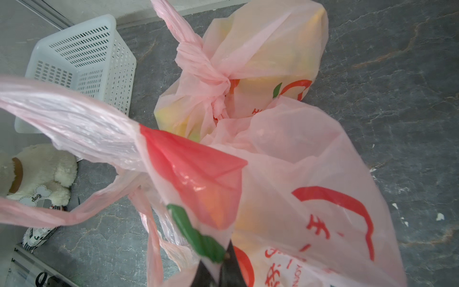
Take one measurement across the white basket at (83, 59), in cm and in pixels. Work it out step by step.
Physical span ≈ 27.0 cm
Edge pixels: (45, 37), (134, 70)
Span in pixels = √((134 − 45)² + (70 − 37)²) = 95 px
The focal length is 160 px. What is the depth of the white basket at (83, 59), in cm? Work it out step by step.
Distance = focal length × physical span ÷ span in pixels = 160 × 27.0 ÷ 95 = 45.5 cm
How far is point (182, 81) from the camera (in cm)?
20.7
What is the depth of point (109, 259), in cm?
39.4
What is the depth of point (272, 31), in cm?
17.7
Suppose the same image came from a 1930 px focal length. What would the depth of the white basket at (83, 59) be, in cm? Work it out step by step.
Distance = focal length × physical span ÷ span in pixels = 1930 × 27.0 ÷ 95 = 548.5 cm
